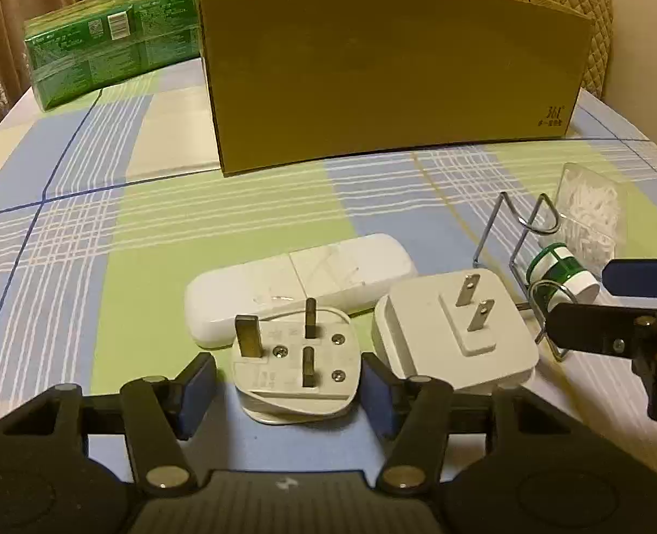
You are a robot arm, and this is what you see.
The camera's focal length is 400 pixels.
In this image, which is closer: the surface at (239,142) or the surface at (7,73)?
Answer:
The surface at (239,142).
Which lies at the greater depth: the surface at (615,377) or the surface at (34,40)?
Answer:
The surface at (34,40).
Can you tell how far the surface at (112,466) is from the camera?
Answer:
About 0.130 m.
From the camera, how far is the surface at (360,396)?
Answer:
About 0.150 m.
